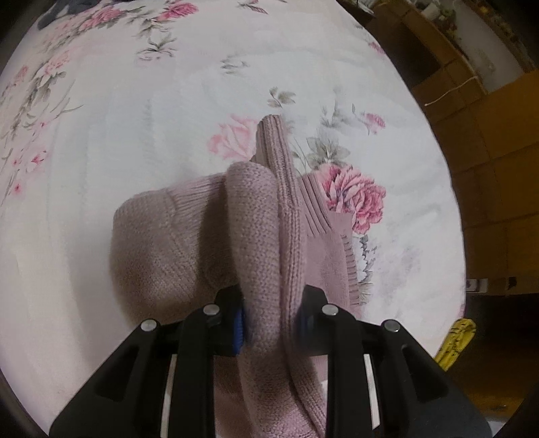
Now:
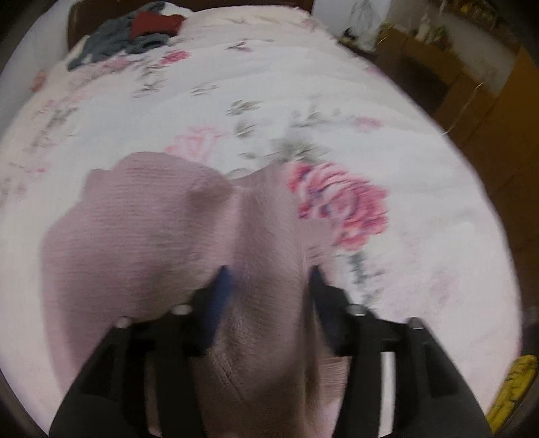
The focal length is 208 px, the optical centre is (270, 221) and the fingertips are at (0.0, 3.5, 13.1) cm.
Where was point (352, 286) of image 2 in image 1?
[361, 257]
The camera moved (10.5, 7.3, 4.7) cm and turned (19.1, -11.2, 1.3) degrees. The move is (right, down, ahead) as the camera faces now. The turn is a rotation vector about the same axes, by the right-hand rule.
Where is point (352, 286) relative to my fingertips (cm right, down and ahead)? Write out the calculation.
Same point in image 1: (361, 257)
Lens distortion: too large to triangulate
Depth by eye ≈ 15.6 cm
Right of the camera ≈ 6.7 cm
Down from the camera ≈ 5.3 cm
From the fingertips = (right, down, depth) - fingertips = (6.7, 5.3, 15.6) - (0.0, 3.5, 13.1) = (6.7, 1.8, 2.5) cm
If I closed now, would that point be between the fingertips? no
